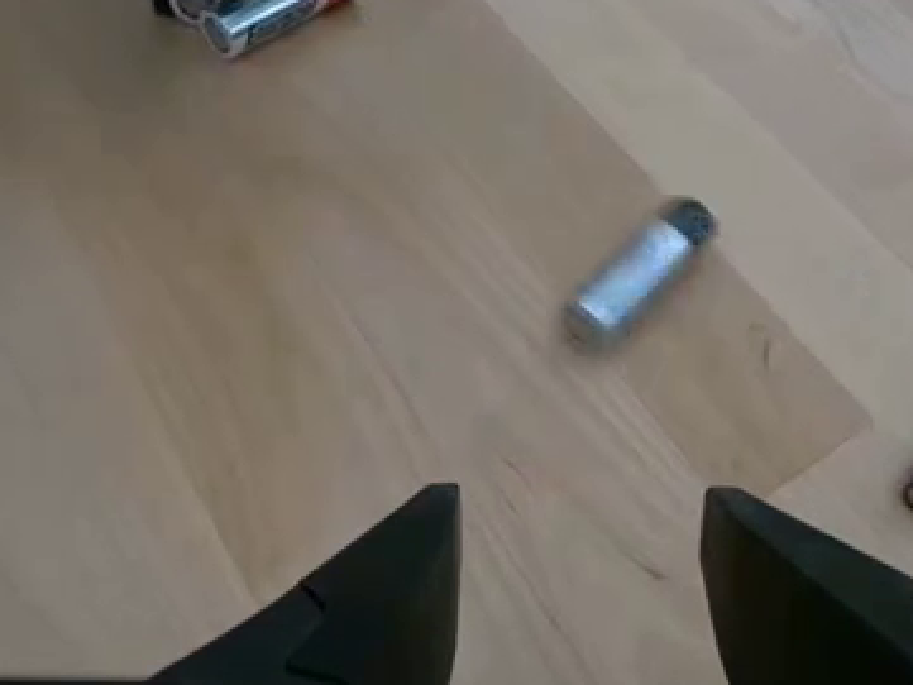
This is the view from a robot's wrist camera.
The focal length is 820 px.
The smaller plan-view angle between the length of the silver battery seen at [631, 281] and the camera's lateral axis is 49 degrees.
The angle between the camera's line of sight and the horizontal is 56 degrees.
